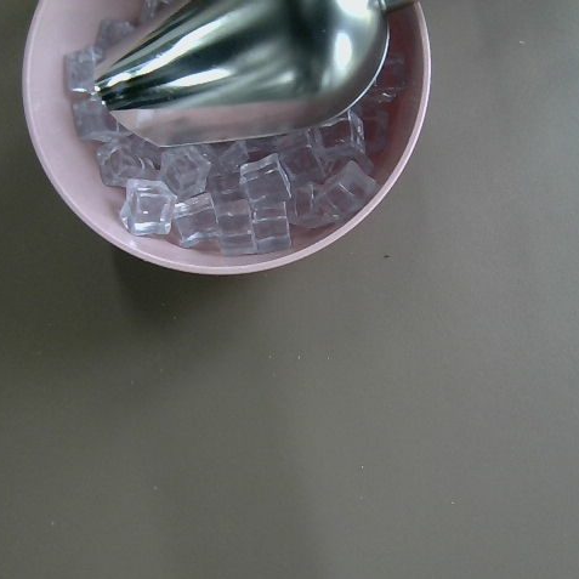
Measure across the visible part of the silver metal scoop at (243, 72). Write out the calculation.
True size ≈ 14.1 cm
Edges: (97, 72), (376, 72)
Size in the image = 376 - 97 = 279 px
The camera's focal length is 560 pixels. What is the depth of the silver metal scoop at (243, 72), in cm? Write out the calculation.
Distance from the camera = focal length * true size / size in the image = 560 * 14.1 / 279 = 28.3 cm
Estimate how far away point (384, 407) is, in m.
0.35
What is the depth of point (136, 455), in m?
0.35
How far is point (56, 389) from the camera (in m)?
0.36
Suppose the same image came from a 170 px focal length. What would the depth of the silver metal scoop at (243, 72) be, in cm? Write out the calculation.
Distance from the camera = focal length * true size / size in the image = 170 * 14.1 / 279 = 8.6 cm
